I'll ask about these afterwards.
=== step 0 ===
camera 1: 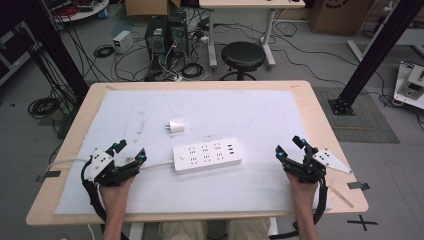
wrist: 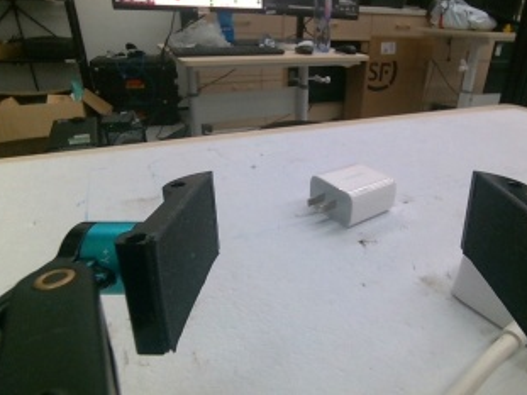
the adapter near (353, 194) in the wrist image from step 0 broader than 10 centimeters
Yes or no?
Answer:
no
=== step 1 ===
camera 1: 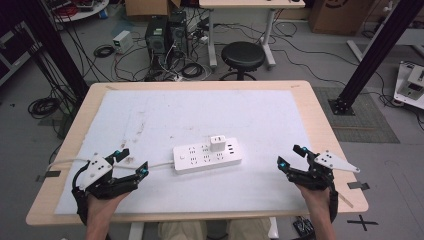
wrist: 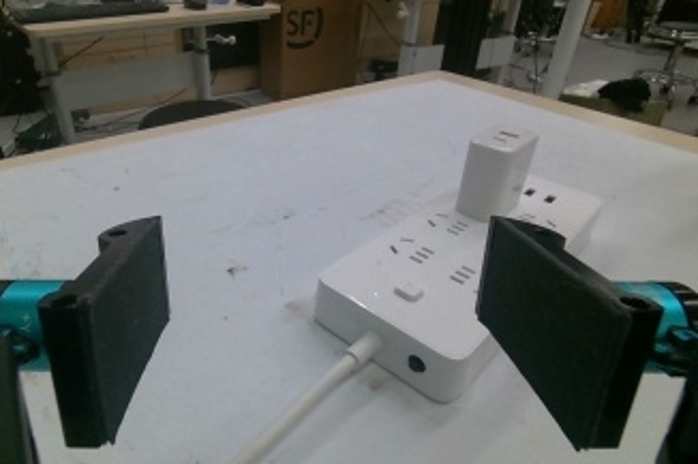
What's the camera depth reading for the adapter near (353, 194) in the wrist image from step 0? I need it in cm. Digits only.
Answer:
25.8
